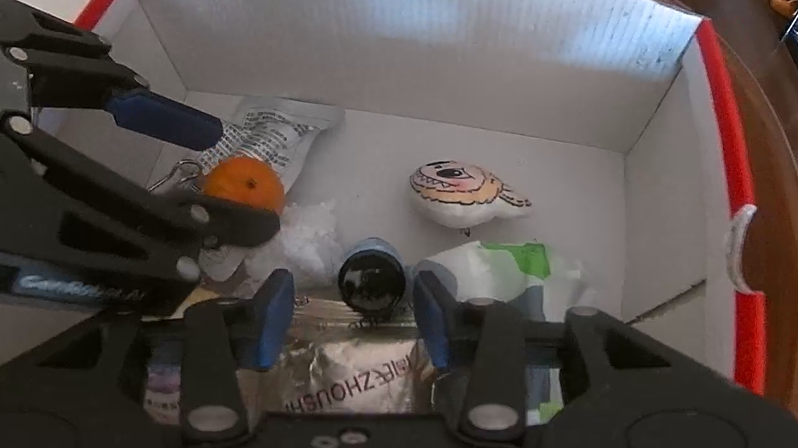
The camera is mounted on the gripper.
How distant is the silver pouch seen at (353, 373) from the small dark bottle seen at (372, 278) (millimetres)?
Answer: I get 34 mm.
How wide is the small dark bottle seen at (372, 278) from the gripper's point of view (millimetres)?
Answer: I'd estimate 25 mm.
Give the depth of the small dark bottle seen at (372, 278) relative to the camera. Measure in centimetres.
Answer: It's about 16.0 cm away.
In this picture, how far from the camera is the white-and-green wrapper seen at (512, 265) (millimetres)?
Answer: Close to 169 mm.
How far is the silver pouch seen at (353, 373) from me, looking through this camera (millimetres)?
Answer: Estimated at 148 mm.
